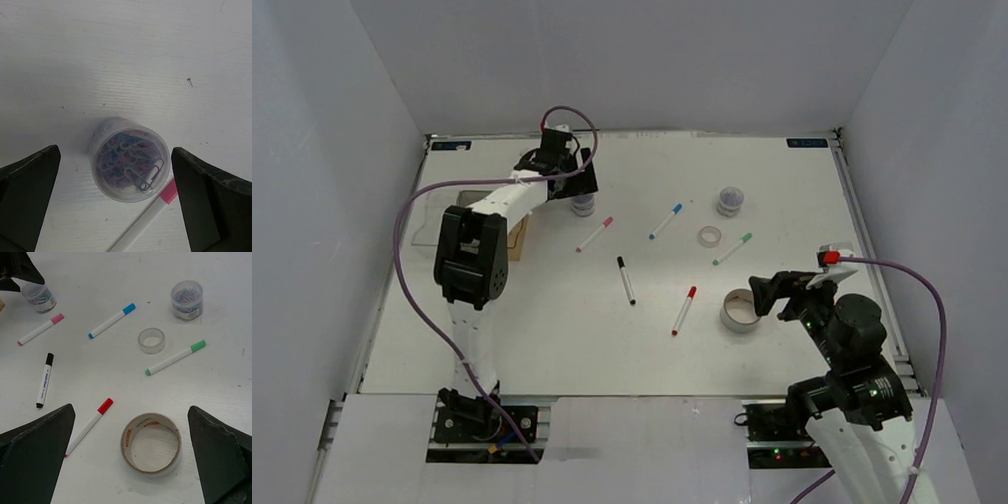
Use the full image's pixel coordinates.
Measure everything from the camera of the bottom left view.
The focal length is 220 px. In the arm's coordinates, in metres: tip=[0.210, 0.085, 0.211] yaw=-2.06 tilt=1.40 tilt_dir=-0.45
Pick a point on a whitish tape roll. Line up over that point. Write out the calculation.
Whitish tape roll: pixel (151, 443)
Spot straight below the gripper: (163, 461)
Offset right in the image ≈ -0.019 m
Offset up in the image ≈ 0.027 m
Image right, in the arm's axes = (cos(yaw), sin(yaw)) = (cos(-2.06), sin(-2.06)) = (-0.470, -0.883)
Image up, in the arm's axes = (-sin(yaw), cos(yaw)) = (0.883, -0.470)
Move = offset right × image right + offset up × image up = -0.019 × (-0.470, -0.883) + 0.027 × (0.883, -0.470) = (0.033, 0.004) m
New position = tip + move = (0.210, 0.085) + (0.033, 0.004) = (0.243, 0.089) m
Length of the move = √(0.033² + 0.004²) = 0.033 m
Already lined up (within 0.02 m)? 0.033 ≥ 0.02, so no
